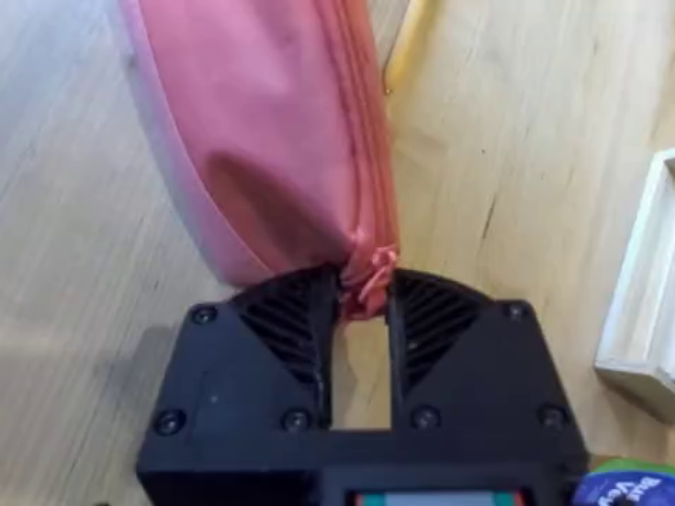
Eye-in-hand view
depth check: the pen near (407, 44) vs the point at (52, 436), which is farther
pen near (407, 44)
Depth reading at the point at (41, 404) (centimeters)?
20.1
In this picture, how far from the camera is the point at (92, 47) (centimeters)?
21.5
